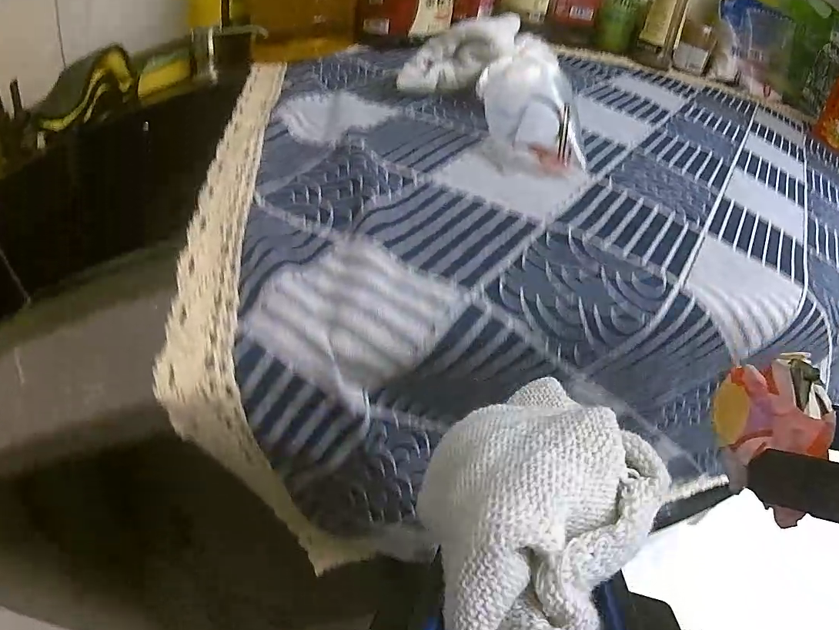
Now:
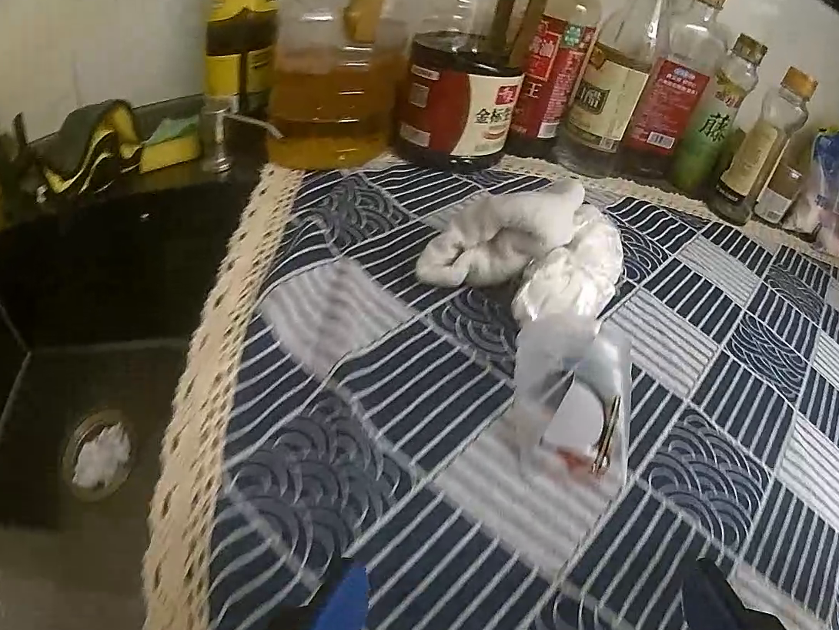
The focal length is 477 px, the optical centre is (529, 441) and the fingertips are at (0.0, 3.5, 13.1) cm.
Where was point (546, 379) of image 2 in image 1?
[511, 122]
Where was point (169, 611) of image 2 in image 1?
[201, 279]
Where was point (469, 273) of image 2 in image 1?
[439, 80]
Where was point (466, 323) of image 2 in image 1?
[441, 112]
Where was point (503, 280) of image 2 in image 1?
[466, 83]
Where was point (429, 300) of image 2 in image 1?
[410, 103]
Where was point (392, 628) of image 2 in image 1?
[408, 252]
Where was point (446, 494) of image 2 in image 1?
[442, 183]
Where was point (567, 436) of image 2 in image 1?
[533, 136]
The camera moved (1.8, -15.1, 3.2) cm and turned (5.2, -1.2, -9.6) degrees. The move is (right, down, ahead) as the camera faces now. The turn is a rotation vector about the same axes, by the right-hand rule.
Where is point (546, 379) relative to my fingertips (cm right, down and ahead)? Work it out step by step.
Match in image 1: (511, 122)
Lens distortion: too large to triangulate
Depth ~ 22.1 cm
Right of the camera = (x - centre x) * depth / focal length = (546 - 529) * 22.1 / 477 = 0.8 cm
Down from the camera = (y - centre y) * depth / focal length = (379 - 441) * 22.1 / 477 = -2.9 cm
From the fingertips = (right, down, depth) - fingertips = (0.8, -2.9, 22.1) - (0.0, 3.5, 13.1) = (0.8, -6.4, 9.0) cm
Between the fingers? no
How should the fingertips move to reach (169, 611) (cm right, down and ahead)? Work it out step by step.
Match in image 1: (201, 279)
Lens distortion: too large to triangulate
Depth ~ 14.6 cm
Right of the camera ~ -14.9 cm
Down from the camera ~ 7.0 cm
From the fingertips = (right, down, depth) - fingertips = (-14.9, 7.0, 14.6) - (0.0, 3.5, 13.1) = (-14.9, 3.5, 1.5) cm
Between the fingers? no
